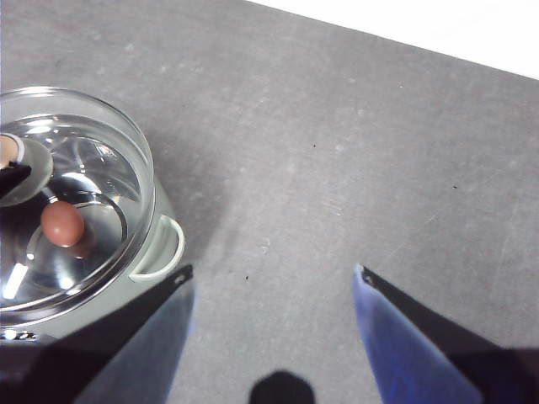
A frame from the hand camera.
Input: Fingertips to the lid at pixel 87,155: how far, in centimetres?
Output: approx. 39.3 centimetres
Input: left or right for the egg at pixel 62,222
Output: left
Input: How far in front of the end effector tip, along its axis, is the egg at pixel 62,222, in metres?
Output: approx. 0.272 metres
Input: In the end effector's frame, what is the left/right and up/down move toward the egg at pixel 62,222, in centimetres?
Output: left by 23.6 centimetres; down by 10.4 centimetres
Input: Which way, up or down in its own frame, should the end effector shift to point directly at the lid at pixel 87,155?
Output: down
